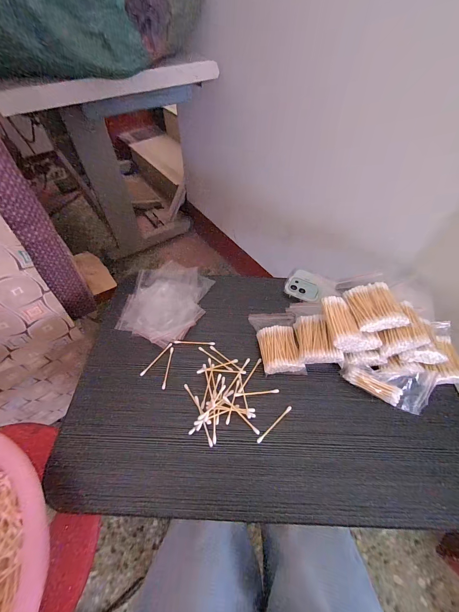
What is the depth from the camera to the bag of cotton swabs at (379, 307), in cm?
38.2
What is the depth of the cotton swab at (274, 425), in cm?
36.0
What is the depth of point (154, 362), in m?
0.414
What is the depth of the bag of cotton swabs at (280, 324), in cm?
41.8
